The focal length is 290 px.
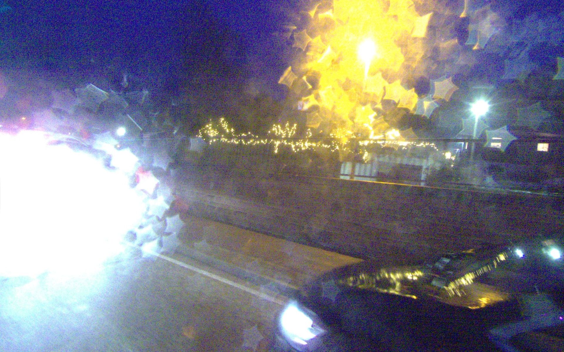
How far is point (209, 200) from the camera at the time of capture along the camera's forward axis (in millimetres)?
9285

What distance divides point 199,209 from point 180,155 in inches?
106

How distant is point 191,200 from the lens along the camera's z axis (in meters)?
9.84

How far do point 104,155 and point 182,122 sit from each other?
1374 inches

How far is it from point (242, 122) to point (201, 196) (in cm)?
1250

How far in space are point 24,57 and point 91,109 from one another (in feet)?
2.97

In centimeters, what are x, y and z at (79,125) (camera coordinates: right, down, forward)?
(-310, -85, 441)

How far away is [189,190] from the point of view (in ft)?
32.7

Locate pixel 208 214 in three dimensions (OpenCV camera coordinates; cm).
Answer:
(-238, 93, 920)

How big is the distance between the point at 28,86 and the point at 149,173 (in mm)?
8304

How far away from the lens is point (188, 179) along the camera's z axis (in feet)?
33.1

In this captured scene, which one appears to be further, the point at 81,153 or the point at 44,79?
the point at 81,153

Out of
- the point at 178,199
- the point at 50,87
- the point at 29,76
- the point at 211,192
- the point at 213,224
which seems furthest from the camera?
the point at 178,199

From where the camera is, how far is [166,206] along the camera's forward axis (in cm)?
1063

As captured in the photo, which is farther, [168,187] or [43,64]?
[168,187]

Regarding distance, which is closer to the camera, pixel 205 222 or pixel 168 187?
pixel 205 222

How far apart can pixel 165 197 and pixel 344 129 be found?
1265 cm

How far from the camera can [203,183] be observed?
31.3 feet

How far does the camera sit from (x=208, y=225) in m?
8.92

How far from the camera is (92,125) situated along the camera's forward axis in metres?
4.53

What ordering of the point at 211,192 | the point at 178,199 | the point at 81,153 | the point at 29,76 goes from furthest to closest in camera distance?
1. the point at 178,199
2. the point at 211,192
3. the point at 81,153
4. the point at 29,76

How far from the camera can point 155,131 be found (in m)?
27.7

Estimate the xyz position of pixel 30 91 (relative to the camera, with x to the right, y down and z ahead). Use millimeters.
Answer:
(-3321, -1168, 3816)
